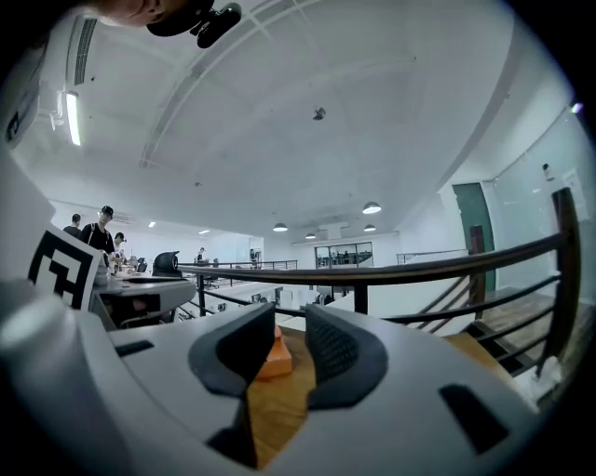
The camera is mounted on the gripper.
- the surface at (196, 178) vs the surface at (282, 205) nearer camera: The surface at (196, 178)
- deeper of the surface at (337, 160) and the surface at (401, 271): The surface at (337, 160)
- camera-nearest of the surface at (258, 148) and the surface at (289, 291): The surface at (258, 148)
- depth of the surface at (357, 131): 206 cm
